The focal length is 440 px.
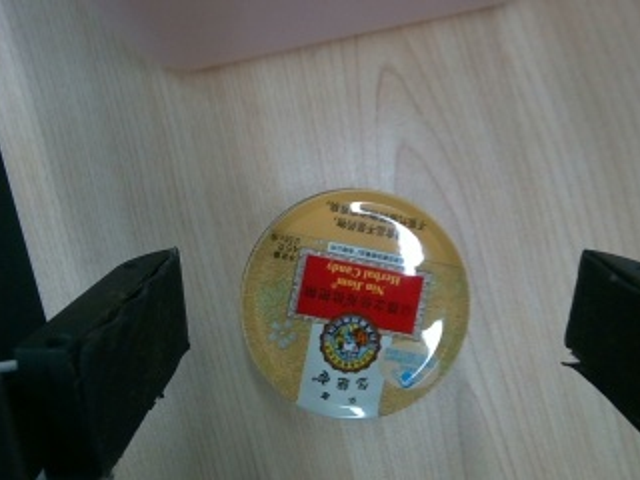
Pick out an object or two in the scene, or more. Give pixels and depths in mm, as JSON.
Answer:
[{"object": "round gold candy tin", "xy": [355, 303], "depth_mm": 131}]

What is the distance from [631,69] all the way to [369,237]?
4.85 inches

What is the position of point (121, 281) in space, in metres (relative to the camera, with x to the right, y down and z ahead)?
(-0.036, 0.007, 0.079)

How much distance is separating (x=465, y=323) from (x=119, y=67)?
0.14 m

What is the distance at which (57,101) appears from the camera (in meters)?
0.15

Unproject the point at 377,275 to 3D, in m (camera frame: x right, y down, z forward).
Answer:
(0.017, 0.011, 0.131)

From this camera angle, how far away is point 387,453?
0.15 m

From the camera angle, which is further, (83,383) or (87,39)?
(87,39)

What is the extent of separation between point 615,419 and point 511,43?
5.73 inches

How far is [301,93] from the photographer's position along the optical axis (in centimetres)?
15.3

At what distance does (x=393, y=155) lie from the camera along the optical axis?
15.4 centimetres

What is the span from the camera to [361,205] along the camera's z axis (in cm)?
13.2

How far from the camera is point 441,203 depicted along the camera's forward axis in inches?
6.10

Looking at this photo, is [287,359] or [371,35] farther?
[371,35]

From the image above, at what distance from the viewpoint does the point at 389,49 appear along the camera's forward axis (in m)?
0.15

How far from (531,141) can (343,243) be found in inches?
3.29

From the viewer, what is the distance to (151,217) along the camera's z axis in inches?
5.95

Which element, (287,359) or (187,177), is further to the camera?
(187,177)
